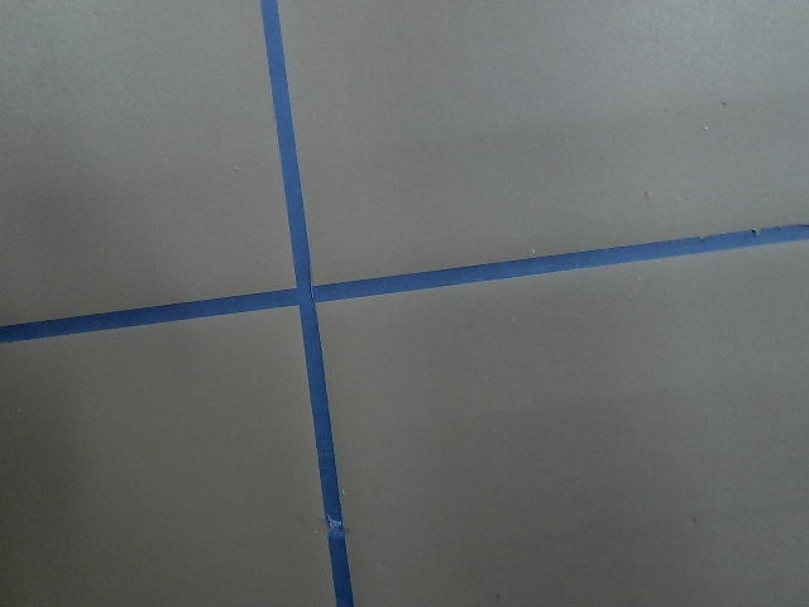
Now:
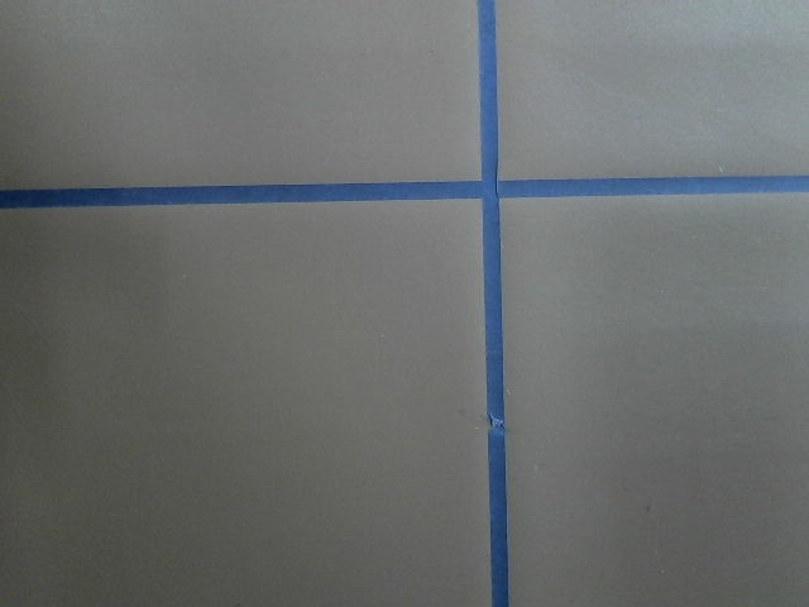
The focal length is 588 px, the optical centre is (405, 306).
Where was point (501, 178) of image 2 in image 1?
[315, 284]
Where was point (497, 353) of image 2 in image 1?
[329, 455]
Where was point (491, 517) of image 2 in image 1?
out of view
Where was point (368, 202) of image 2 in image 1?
[189, 321]
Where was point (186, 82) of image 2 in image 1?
[8, 227]
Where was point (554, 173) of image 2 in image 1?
[366, 273]
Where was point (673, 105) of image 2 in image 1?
[477, 193]
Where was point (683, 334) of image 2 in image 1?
[513, 417]
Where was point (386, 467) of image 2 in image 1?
[230, 579]
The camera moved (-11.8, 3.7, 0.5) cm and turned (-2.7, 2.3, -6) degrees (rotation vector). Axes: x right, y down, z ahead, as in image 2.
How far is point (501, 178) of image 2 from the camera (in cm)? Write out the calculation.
Match in image 1: (315, 284)
Lens distortion: small
With the camera's turn undone = (315, 284) rotated by (2.7, -2.3, 6) degrees = (295, 245)
Shift in x = 295 - 501 = -206 px
Pixels from centre = 295 - 405 = -110 px
Depth = (focal length * move right - pixels from centre * move ahead) / shift = (588 * (-11.8) - (-110) * 0.5) / (-206) = (-6938.4 - (-55)) / (-206) = -6883.4 / (-206) = 33.4 cm
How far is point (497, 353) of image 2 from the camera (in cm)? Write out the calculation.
Match in image 1: (329, 455)
Lens distortion: small
With the camera's turn undone = (329, 455) rotated by (2.7, -2.3, 6) degrees = (292, 417)
Shift in x = 292 - 497 = -205 px
Pixels from centre = 292 - 405 = -113 px
Depth = (focal length * move right - pixels from centre * move ahead) / shift = (588 * (-11.8) - (-113) * 0.5) / (-205) = (-6938.4 - (-56.5)) / (-205) = -6881.9 / (-205) = 33.6 cm
